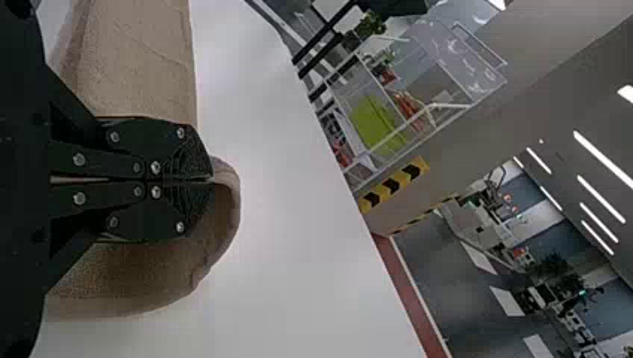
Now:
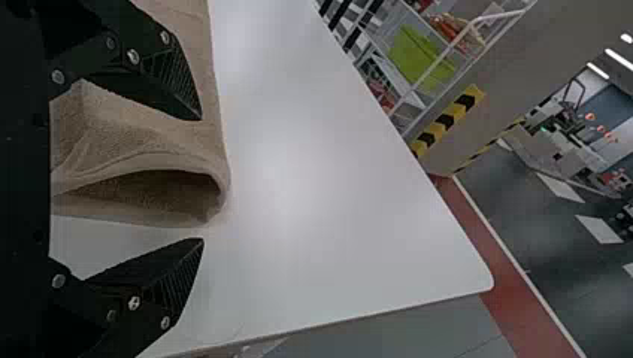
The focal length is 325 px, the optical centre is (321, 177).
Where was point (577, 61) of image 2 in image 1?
[504, 155]
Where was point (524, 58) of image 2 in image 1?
[465, 144]
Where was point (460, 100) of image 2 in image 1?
[407, 169]
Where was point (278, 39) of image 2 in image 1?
[258, 98]
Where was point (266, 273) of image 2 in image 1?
out of view
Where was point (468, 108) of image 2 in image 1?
[412, 177]
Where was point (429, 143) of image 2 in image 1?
[373, 204]
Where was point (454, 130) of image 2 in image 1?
[398, 195]
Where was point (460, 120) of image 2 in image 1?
[405, 187]
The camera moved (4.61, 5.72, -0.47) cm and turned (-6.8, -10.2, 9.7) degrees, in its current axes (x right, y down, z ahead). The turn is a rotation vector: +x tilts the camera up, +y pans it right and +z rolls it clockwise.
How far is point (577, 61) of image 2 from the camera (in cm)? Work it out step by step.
In image 1: (504, 155)
Lens distortion: small
Without the rotation = (504, 155) rotated by (6.8, 10.2, -9.7) degrees = (584, 69)
Disparity in y = 69 - 61 = 8 px, too small to triangulate
Depth ≈ 230.2 cm
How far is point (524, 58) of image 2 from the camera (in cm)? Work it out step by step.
In image 1: (465, 144)
Lens distortion: small
Without the rotation = (465, 144) rotated by (6.8, 10.2, -9.7) degrees = (533, 66)
Disparity in x = 533 - 524 = 9 px, too small to triangulate
Depth ≈ 208.1 cm
